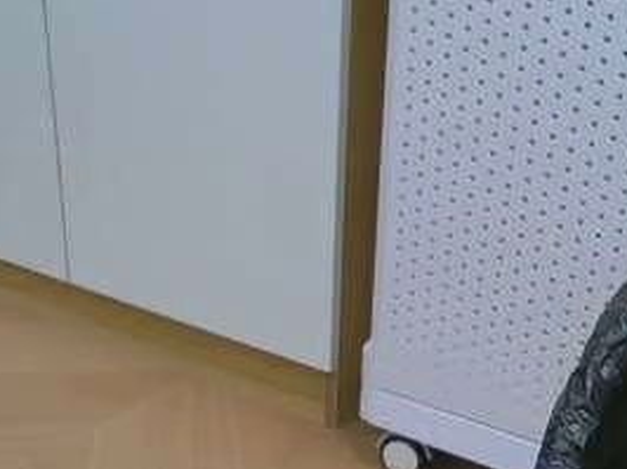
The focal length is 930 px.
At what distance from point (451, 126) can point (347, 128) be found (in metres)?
0.13

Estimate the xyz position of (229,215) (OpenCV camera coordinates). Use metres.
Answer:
(-0.085, -0.018, 1.013)

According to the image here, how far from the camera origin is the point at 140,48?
40.56 inches

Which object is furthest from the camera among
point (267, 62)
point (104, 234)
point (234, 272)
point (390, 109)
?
point (104, 234)

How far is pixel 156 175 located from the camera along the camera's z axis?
1065mm

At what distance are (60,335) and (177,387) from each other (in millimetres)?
202

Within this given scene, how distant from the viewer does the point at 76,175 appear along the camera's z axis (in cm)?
114.6

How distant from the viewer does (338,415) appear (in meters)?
1.03

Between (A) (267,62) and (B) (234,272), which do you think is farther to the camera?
(B) (234,272)

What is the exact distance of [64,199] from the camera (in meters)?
1.17

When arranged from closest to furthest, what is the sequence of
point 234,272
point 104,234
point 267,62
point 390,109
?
point 390,109 → point 267,62 → point 234,272 → point 104,234

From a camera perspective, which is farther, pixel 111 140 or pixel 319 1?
pixel 111 140

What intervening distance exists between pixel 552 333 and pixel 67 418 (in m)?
0.55

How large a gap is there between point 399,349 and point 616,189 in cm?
27.8

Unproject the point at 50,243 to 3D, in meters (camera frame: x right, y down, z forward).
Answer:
(-0.316, 0.015, 1.207)

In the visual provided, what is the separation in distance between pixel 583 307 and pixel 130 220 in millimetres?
562

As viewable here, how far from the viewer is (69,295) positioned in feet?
4.27

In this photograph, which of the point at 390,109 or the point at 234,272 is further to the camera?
the point at 234,272

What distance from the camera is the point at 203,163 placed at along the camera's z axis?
101.8cm

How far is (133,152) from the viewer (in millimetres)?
1078

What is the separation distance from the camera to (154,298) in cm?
112.0

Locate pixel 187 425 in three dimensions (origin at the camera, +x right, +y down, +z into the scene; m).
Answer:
(-0.138, 0.211, 1.042)

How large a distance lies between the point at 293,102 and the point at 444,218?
0.20 metres
